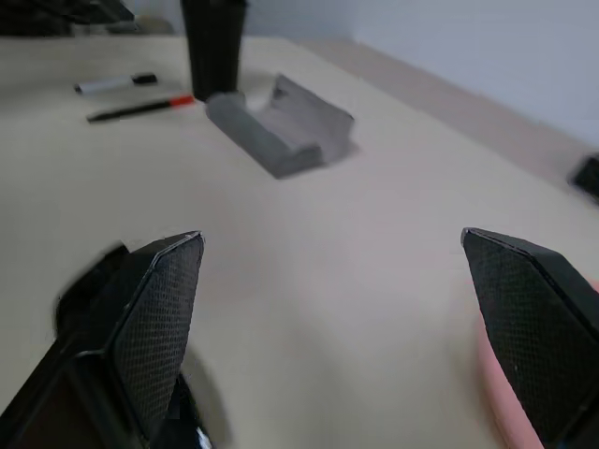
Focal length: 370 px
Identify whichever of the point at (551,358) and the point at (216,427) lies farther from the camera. point at (216,427)
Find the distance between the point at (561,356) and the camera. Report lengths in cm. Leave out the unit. 6.3
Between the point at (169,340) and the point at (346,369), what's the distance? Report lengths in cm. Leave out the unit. 15.8
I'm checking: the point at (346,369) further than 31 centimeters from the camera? no
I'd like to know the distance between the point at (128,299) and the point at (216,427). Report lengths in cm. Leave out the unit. 14.3
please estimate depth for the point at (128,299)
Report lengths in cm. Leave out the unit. 6.3
